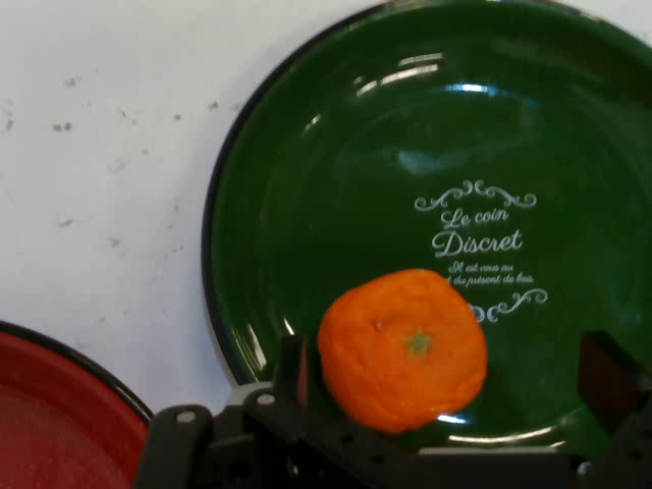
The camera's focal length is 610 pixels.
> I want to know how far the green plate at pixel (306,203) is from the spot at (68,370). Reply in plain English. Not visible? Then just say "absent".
It's about 4.6 inches.
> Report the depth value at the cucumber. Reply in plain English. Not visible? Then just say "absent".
absent
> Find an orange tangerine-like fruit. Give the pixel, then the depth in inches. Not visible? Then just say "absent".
(403,349), 8.4 inches
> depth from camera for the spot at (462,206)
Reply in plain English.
It's about 11.0 inches away.
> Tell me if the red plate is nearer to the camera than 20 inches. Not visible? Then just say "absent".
yes
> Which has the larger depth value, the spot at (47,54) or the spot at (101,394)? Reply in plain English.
The more distant is the spot at (47,54).
